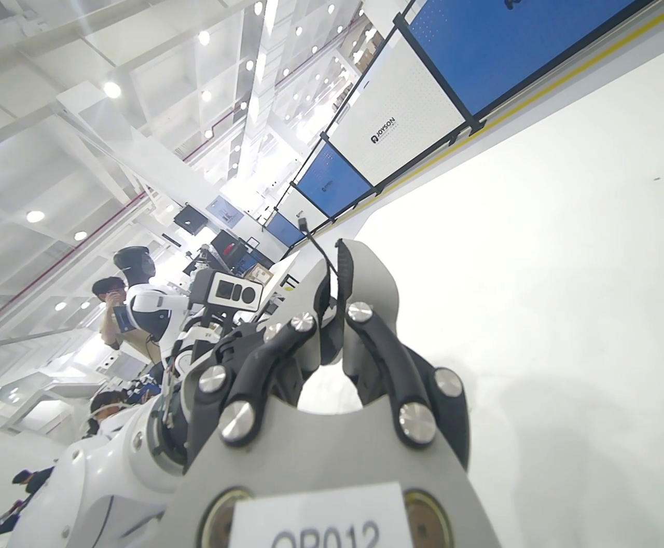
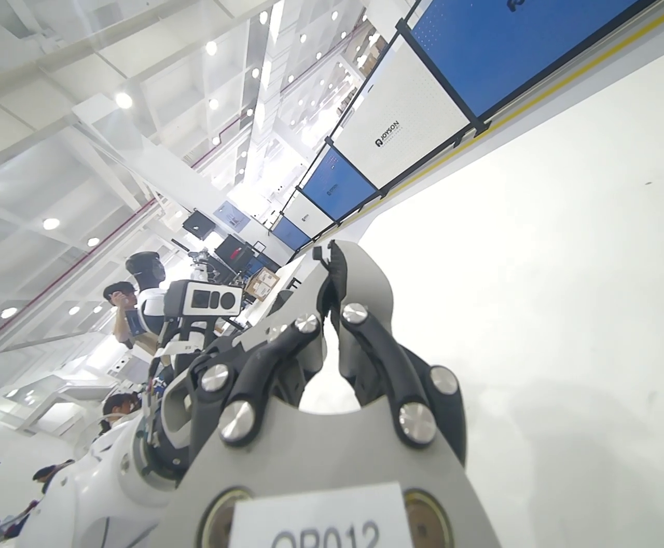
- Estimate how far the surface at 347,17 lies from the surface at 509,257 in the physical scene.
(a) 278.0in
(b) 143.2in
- a
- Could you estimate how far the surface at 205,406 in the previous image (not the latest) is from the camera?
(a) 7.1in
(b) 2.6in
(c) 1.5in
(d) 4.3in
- b
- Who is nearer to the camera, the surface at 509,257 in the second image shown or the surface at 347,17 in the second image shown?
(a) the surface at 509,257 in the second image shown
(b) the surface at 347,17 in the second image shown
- a
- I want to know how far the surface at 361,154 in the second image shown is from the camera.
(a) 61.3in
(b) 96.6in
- b
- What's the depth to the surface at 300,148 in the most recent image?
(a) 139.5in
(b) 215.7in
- b
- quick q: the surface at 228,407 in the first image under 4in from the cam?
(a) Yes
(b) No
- a
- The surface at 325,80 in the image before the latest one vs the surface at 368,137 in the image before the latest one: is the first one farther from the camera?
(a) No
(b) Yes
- b
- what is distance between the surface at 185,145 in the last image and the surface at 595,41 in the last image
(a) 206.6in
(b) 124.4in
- a
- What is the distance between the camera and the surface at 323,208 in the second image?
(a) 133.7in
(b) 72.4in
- a
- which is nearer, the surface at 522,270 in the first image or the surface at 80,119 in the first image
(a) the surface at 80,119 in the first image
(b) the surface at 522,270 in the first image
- b
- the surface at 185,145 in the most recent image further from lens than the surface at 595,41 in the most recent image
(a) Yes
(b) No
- a
